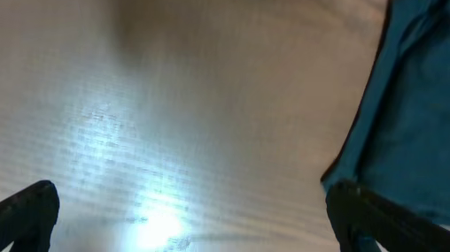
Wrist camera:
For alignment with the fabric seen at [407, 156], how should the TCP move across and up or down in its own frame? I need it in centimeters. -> right: 18.3 centimeters / down: 8.3 centimeters
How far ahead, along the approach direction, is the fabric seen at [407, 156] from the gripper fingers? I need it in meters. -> 0.125 meters
